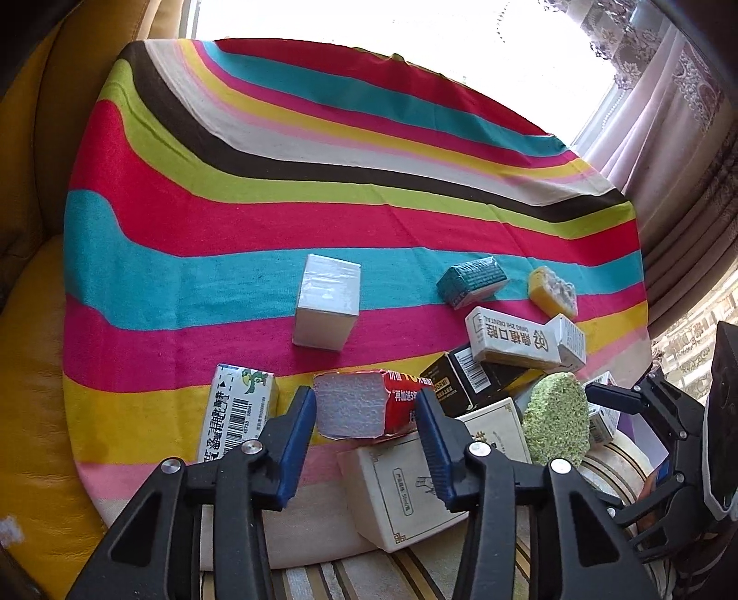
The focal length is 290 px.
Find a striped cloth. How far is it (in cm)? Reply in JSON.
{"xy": [231, 277], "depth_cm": 19.2}
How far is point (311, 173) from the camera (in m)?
0.29
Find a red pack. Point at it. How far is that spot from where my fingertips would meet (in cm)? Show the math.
Where the fingertips would meet: pixel (363, 393), depth ≈ 13.1 cm
Red pack: pixel (369, 404), depth ≈ 11.3 cm
Forward = object depth - fingertip depth = 11.3 - 13.1 = -1.8 cm
Right of the fingertips ≈ 0.2 cm
Down from the fingertips ≈ 0.0 cm
Distance = sqrt(forward^2 + right^2 + down^2) = sqrt((-1.8)^2 + 0.2^2 + 0.0^2) = 1.8 cm
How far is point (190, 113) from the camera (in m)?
0.19
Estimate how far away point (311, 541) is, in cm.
12.1
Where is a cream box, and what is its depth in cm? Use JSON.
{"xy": [406, 494], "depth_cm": 10.4}
